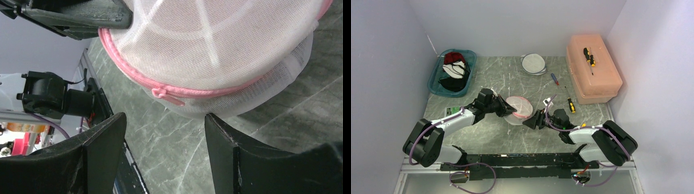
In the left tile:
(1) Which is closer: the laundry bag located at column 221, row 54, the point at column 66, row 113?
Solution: the laundry bag located at column 221, row 54
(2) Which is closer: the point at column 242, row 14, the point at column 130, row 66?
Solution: the point at column 242, row 14
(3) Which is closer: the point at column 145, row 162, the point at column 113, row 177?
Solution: the point at column 113, row 177
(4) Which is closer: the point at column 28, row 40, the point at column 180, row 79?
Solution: the point at column 180, row 79
